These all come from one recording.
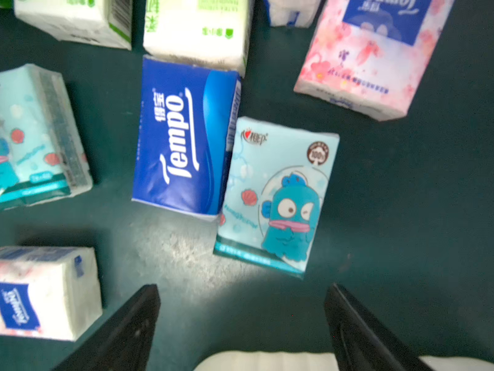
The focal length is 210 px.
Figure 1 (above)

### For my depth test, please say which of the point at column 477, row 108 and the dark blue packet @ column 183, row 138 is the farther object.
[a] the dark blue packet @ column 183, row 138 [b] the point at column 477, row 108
[b]

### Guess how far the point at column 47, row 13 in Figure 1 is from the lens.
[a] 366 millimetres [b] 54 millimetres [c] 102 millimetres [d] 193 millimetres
[c]

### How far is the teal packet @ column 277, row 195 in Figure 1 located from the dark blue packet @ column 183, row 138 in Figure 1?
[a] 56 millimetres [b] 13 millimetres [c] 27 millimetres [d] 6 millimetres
[a]

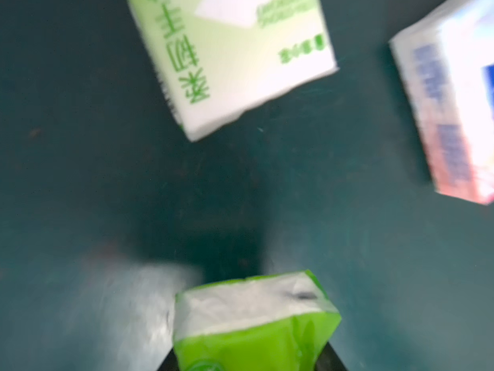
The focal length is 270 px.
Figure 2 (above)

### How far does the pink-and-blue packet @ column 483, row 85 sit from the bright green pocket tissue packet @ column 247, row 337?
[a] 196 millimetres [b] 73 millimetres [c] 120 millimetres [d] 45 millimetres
[c]

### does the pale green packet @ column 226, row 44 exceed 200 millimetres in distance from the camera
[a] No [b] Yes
[a]

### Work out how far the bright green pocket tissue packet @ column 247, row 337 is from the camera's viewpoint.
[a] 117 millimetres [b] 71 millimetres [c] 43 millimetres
[b]

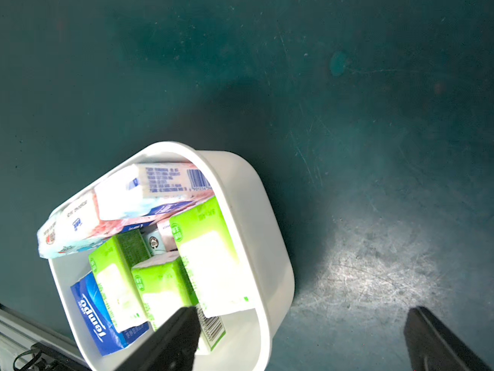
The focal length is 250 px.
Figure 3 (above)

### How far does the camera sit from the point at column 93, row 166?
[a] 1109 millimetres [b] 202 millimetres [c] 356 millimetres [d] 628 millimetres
[c]

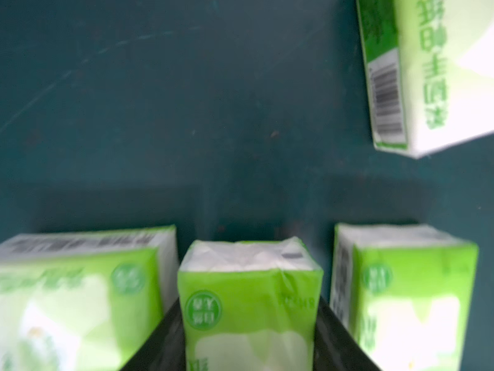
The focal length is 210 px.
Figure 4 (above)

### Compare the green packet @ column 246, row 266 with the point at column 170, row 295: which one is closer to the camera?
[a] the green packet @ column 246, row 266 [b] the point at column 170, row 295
[a]

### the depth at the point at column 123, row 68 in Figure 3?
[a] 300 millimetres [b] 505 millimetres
[a]

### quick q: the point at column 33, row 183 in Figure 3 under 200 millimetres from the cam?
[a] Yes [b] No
[b]

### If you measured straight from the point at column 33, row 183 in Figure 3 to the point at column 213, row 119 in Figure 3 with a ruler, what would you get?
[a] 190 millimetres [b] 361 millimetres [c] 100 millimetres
[b]

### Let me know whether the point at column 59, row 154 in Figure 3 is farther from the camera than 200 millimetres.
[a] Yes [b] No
[a]

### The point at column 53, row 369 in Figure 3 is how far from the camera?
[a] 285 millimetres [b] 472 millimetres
[b]

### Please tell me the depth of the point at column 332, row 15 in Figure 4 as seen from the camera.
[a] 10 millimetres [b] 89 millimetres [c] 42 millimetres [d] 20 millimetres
[b]

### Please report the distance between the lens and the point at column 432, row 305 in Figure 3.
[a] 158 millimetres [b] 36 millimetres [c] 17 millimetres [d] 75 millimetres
[a]

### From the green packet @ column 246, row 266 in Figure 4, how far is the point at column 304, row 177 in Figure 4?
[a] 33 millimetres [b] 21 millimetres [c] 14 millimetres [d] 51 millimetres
[d]

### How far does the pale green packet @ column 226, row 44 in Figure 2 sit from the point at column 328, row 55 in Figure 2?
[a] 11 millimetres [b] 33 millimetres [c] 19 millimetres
[b]

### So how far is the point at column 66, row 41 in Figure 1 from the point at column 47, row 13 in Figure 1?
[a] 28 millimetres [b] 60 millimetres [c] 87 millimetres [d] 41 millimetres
[d]

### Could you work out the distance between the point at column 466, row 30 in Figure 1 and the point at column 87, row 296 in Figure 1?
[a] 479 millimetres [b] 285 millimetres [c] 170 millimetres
[b]

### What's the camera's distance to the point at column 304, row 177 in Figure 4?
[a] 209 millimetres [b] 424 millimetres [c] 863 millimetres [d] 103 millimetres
[d]

